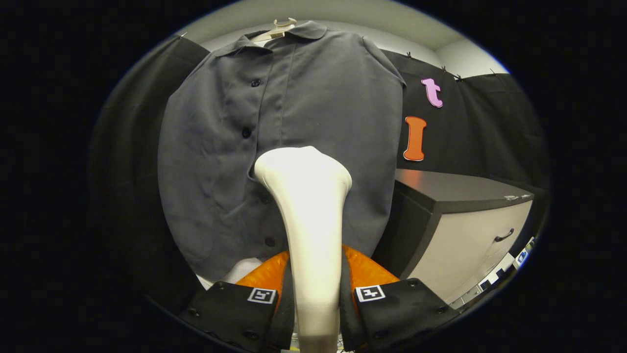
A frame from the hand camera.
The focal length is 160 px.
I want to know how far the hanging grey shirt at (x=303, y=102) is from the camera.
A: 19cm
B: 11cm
A
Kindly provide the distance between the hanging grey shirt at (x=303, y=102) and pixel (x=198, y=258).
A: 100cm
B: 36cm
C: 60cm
B
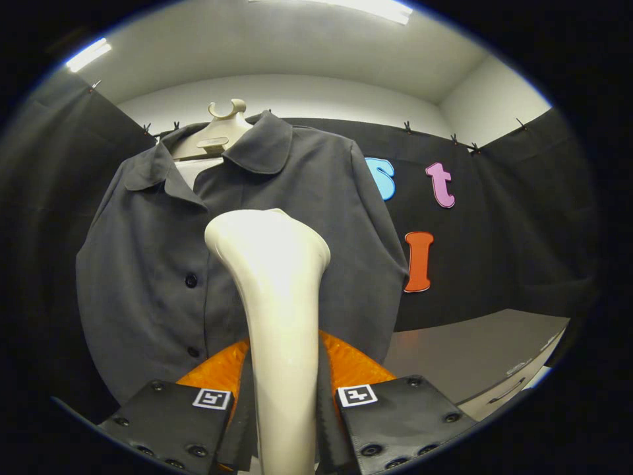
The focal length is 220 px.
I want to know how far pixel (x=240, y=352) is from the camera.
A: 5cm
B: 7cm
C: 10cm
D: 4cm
C
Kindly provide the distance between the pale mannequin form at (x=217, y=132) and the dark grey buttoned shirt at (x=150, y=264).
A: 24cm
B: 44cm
A
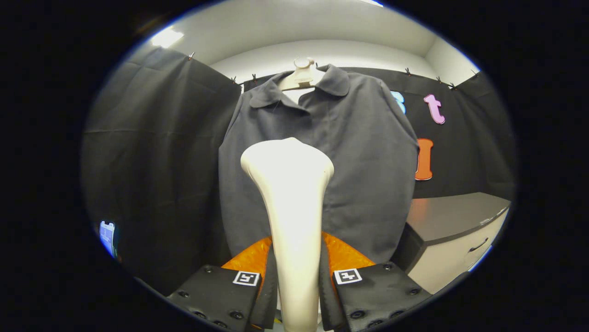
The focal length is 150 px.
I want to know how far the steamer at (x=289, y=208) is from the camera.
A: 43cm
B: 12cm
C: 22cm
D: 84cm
B
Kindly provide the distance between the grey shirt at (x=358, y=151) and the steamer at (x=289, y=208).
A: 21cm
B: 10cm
A
